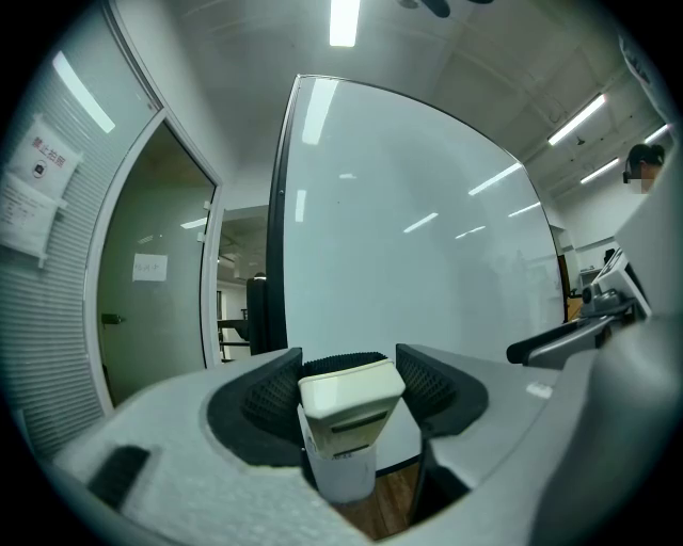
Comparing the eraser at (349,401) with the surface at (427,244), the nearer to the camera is the eraser at (349,401).
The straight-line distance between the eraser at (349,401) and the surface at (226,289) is 3903 millimetres.
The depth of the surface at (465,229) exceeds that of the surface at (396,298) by 55 millimetres.
